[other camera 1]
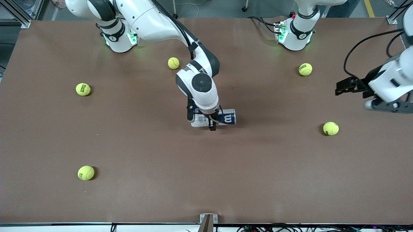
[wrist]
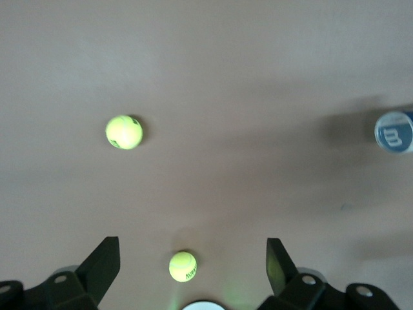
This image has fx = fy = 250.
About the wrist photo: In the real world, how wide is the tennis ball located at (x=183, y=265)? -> Best guess: 6.9 cm.
